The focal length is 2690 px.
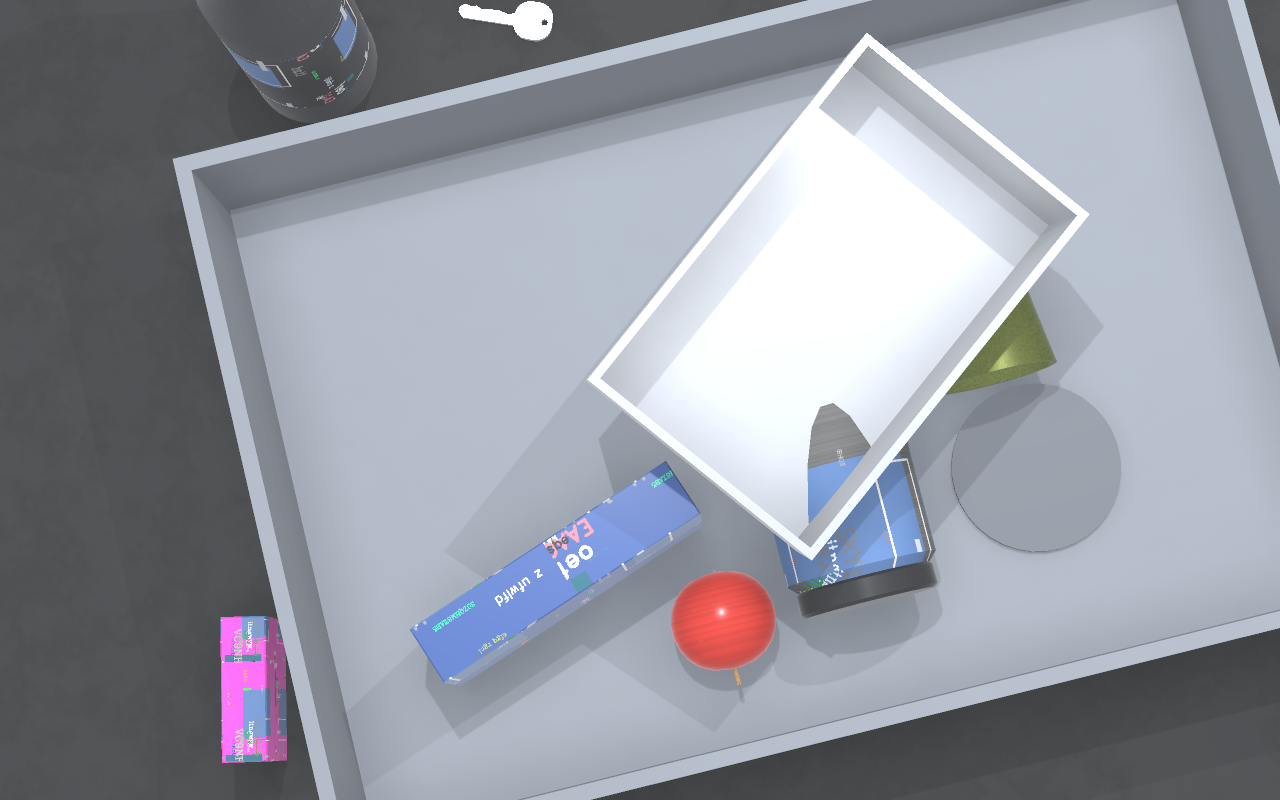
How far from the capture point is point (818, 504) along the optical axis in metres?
1.50

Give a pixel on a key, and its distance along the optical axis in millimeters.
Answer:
(520, 19), 1627 millimeters

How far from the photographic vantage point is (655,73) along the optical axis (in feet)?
5.07

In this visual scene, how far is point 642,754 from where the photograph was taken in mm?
1571

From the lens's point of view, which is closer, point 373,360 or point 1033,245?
point 1033,245

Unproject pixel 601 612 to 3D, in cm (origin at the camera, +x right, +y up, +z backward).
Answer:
(-2.3, -12.5, -158.2)

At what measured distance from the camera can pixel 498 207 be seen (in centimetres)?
161.3

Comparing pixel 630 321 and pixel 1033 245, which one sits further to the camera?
pixel 630 321

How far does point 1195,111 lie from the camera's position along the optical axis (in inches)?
63.27

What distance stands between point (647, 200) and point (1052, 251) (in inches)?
11.20

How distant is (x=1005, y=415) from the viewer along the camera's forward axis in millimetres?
1584

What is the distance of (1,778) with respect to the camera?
1.58m

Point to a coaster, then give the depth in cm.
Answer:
[1036, 467], 158.0 cm

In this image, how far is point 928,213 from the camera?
1507mm

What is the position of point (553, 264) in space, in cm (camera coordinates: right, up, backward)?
(-5.2, 8.1, -160.8)

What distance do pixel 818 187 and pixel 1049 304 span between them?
180 mm

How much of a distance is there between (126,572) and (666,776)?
0.36 metres

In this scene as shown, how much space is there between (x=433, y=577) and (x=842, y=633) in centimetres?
24.3
